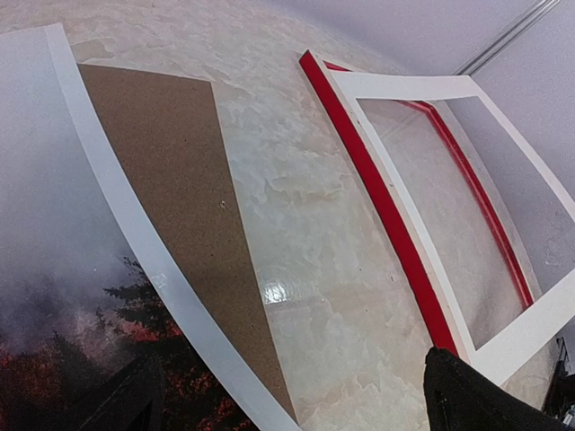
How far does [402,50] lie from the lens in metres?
0.60

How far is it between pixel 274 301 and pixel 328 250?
0.06 meters

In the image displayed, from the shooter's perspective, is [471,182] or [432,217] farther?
[471,182]

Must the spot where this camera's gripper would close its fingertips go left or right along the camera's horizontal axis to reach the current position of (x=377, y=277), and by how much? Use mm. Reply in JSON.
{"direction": "right", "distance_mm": 70}

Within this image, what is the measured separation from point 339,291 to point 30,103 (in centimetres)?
23.9

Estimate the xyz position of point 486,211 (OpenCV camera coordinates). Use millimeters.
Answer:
(355, -8, 493)

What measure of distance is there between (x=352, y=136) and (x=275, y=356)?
0.22m

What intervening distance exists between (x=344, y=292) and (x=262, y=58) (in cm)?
25.0

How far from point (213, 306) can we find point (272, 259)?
54mm

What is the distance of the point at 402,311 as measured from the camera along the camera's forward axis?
24.3 centimetres

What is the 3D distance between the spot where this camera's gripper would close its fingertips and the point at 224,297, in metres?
0.08

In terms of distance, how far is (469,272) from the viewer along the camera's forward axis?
13.59 inches

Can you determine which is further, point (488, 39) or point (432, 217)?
point (488, 39)

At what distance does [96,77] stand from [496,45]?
0.89m

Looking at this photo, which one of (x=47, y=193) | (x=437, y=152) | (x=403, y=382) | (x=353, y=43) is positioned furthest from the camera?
(x=353, y=43)

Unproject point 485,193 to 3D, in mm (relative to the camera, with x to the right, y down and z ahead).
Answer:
(366, -42, 511)

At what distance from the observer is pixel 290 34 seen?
15.14 inches

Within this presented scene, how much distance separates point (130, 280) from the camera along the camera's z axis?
0.450ft

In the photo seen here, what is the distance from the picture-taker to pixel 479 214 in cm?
46.4

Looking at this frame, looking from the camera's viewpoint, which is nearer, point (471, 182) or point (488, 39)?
point (471, 182)

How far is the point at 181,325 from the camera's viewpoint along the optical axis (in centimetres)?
14.1

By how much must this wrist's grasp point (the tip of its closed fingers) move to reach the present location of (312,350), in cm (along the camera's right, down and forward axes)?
(1.3, 3.1, 8.6)

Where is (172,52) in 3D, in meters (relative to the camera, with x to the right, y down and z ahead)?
(-0.100, -0.142, 0.238)

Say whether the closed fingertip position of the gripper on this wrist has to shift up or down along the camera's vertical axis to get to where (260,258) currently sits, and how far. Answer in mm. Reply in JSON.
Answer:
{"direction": "up", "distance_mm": 25}

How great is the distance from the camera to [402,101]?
0.49 metres

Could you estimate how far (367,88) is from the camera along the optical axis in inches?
16.42

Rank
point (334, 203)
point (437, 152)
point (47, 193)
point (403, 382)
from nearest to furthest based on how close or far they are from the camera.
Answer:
point (47, 193) < point (403, 382) < point (334, 203) < point (437, 152)
